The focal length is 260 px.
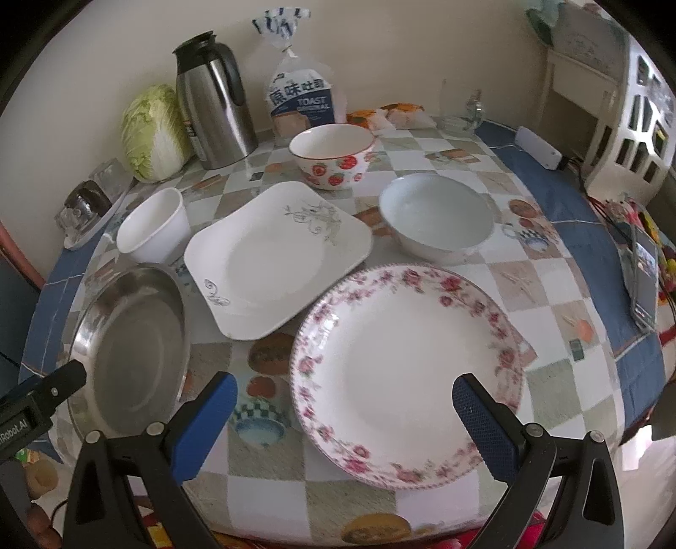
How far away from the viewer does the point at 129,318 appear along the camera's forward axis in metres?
0.250

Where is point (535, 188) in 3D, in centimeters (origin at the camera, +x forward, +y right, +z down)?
(32.3, 33.0, -18.7)

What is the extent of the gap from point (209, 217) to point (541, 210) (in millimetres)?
497

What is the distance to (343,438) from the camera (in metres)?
0.169

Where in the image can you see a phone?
(644, 275)

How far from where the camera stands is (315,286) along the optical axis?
231 millimetres

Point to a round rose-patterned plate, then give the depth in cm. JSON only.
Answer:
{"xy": [405, 372], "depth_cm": 19.8}

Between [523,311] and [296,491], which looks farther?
[523,311]

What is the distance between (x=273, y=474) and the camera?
164mm

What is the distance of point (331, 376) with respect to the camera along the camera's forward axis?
19.8cm

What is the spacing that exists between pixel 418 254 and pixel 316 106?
1.073 ft

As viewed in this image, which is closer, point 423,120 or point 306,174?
point 306,174

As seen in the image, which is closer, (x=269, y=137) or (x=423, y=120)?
(x=423, y=120)

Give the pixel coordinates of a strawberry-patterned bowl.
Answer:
(333, 156)

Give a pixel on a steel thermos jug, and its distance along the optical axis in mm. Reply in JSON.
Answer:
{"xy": [215, 101], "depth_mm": 311}

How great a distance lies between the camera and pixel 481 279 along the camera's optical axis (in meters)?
0.241

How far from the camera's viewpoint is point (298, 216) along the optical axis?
0.962ft

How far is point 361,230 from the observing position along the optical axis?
246mm

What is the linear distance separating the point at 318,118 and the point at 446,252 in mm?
343

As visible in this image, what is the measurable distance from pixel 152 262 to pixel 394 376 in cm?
29.5

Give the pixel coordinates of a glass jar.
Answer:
[462,110]

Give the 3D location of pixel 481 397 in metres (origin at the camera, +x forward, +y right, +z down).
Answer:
(0.080, 0.051, 0.036)

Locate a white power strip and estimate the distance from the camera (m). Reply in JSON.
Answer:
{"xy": [539, 148], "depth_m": 0.358}
